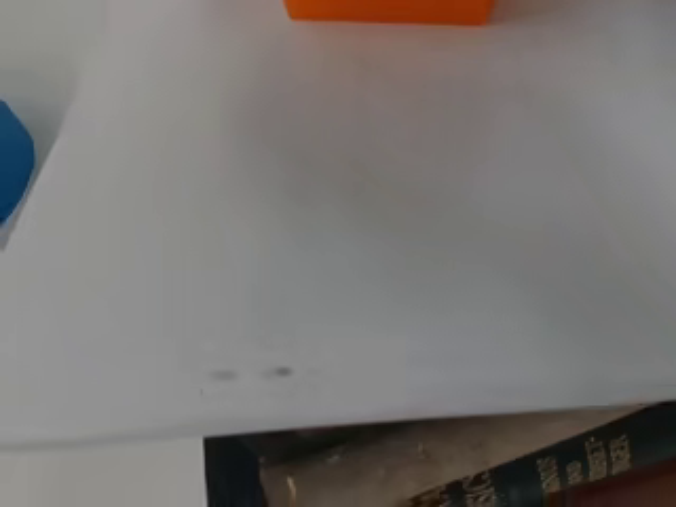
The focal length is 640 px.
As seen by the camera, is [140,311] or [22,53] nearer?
[140,311]

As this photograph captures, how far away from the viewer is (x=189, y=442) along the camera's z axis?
24.7cm

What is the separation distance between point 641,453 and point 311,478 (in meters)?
0.072

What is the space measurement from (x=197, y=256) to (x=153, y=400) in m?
0.030

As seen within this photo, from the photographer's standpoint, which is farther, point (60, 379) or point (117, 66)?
point (117, 66)

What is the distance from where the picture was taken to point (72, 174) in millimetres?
140

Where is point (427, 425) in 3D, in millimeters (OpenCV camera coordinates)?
(16, 32, 120)

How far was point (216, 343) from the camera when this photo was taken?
10.7 cm

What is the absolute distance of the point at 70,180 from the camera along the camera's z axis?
5.46 inches

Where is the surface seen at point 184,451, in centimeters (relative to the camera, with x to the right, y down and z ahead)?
(-5.9, 7.5, 24.5)

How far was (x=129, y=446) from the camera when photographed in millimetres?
251

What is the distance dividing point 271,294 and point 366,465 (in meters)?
0.037

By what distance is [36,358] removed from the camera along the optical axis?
109 millimetres

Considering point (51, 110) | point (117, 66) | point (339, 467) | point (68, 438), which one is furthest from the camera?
point (51, 110)

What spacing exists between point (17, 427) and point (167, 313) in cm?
2.9

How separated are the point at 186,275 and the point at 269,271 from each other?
1.5cm

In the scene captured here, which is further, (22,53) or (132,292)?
(22,53)

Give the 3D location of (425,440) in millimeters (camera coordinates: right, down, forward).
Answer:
(16, 35, 121)

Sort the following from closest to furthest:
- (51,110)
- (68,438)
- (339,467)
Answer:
(68,438)
(339,467)
(51,110)

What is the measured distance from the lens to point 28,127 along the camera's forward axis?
15.81 inches

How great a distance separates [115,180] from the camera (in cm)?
13.8

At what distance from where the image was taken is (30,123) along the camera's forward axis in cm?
40.4
